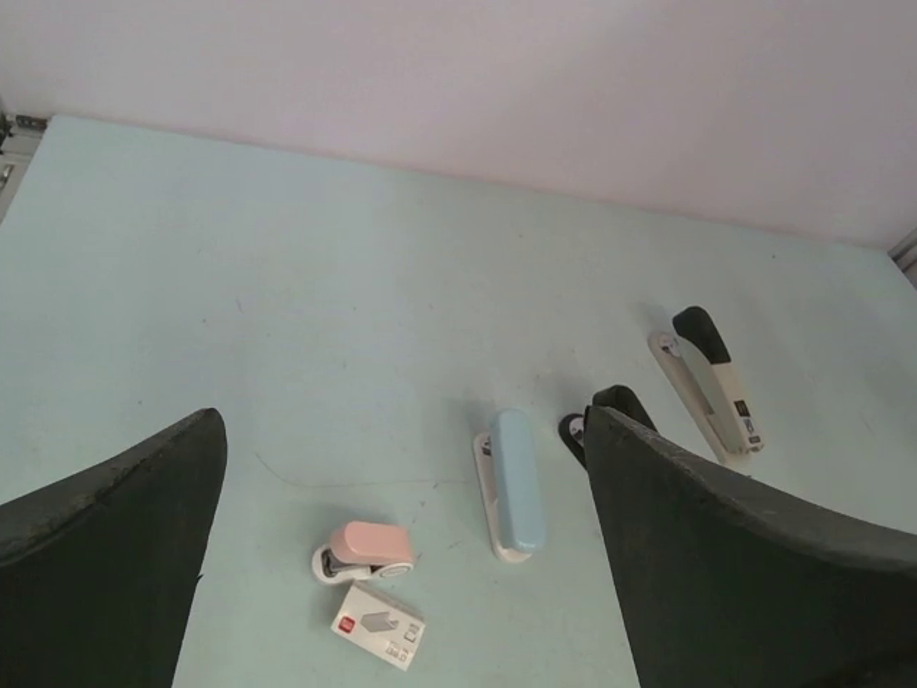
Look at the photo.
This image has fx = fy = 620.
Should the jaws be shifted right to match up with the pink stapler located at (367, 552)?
No.
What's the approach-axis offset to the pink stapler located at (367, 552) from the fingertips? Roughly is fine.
Something like 0.06 m.
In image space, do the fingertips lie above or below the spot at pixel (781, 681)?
The fingertips appear above the spot at pixel (781, 681) in the shot.
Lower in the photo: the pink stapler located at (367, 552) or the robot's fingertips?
In the photo, the pink stapler located at (367, 552) appears lower than the robot's fingertips.
